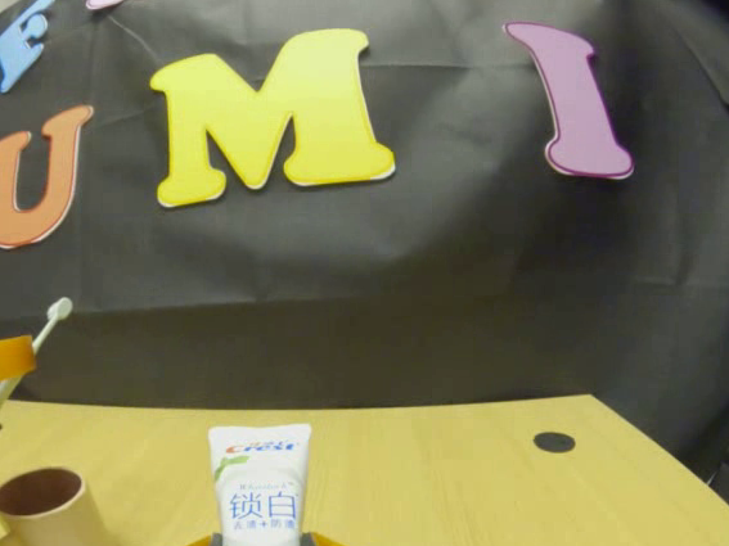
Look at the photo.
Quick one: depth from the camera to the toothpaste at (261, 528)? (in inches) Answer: It's about 4.0 in away.
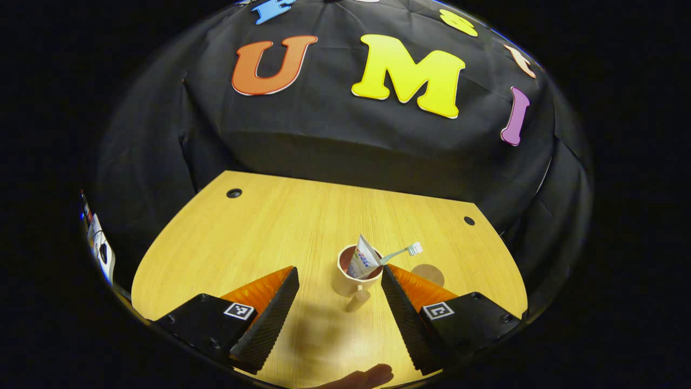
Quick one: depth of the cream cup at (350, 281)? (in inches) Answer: It's about 8.2 in away.
